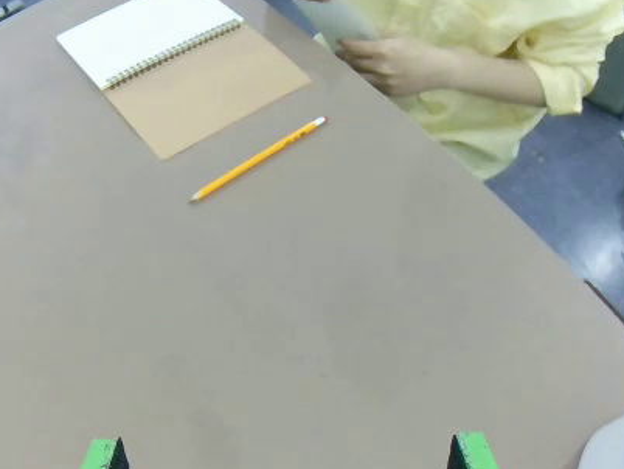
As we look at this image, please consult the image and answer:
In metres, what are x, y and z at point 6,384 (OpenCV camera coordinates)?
(-0.269, 0.127, 0.434)

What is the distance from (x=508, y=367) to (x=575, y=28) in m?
0.430

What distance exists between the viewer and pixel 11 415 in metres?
0.420

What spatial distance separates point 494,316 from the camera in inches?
20.21

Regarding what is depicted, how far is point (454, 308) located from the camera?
514 mm

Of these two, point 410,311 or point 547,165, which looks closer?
point 410,311

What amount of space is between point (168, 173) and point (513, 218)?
0.364m

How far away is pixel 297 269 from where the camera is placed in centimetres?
52.1

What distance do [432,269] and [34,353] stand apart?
1.240 feet

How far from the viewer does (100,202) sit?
21.35 inches

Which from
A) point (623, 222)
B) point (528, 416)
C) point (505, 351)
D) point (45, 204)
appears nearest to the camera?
point (528, 416)

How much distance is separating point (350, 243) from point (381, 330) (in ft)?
0.303

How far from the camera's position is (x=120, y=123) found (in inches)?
23.59

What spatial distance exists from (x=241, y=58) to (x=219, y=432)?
444 mm

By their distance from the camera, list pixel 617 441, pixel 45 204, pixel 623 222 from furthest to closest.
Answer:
pixel 623 222 → pixel 45 204 → pixel 617 441

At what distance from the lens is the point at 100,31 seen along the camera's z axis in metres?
0.681

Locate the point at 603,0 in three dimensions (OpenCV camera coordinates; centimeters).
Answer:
(34.9, -28.9, 58.0)

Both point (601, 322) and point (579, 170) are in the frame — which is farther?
point (579, 170)

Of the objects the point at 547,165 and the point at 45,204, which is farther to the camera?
the point at 547,165

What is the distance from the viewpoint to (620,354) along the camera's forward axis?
19.85 inches

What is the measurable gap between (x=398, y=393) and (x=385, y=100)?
1.142ft

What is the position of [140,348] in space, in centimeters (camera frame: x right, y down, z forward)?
(-14.8, 9.7, 46.5)

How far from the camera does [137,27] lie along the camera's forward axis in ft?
2.254
